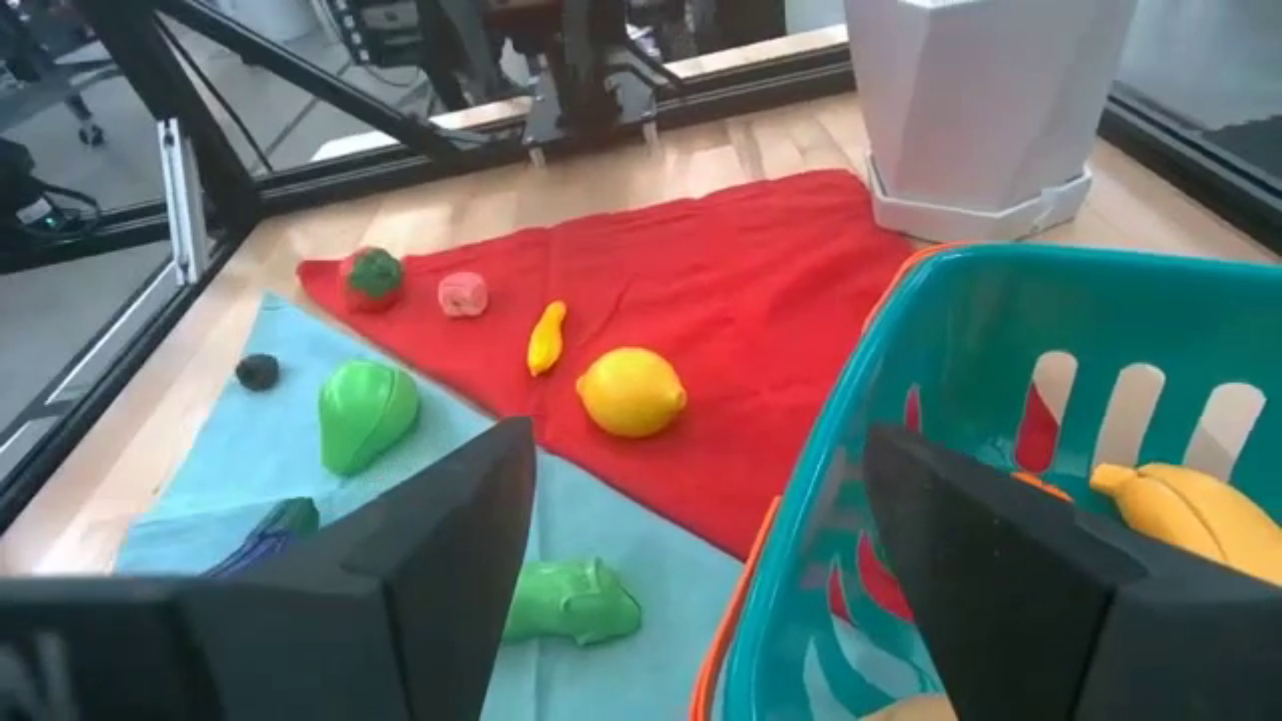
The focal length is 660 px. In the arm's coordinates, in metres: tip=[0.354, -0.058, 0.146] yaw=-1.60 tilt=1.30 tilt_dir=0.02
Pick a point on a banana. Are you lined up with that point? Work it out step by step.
Banana: pixel (1186, 513)
Where the gripper would land if it went straight down: (738, 642)
Gap right in the image ≈ 0.145 m
Gap up in the image ≈ 0.060 m
Image right, in the arm's axes = (cos(yaw), sin(yaw)) = (cos(-1.60), sin(-1.60)) = (-0.029, -1.000)
Image up, in the arm's axes = (-sin(yaw), cos(yaw)) = (1.000, -0.029)
Move = gap right · image right + gap up · image up = 0.145 · (-0.029, -1.000) + 0.060 · (1.000, -0.029) = (0.056, -0.147) m
Goal = tip + move = (0.354, -0.058) + (0.056, -0.147) = (0.410, -0.205) m
Length of the move = √(0.056² + (-0.147)²) = 0.157 m
Lined up (within 0.02 m)? 0.157 ≥ 0.02, so no
